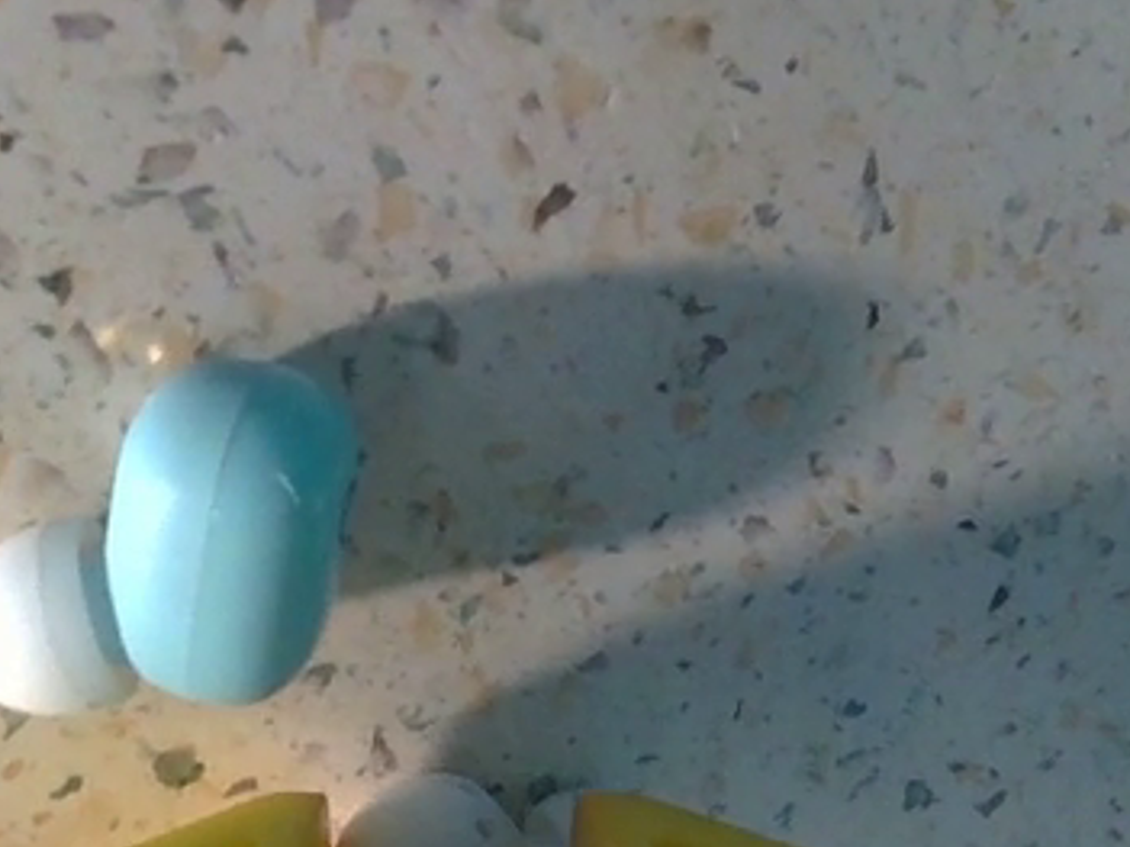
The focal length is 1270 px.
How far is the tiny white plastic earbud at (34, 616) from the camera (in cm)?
8.3
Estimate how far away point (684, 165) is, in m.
0.088
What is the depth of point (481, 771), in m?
0.101
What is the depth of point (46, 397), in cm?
7.9
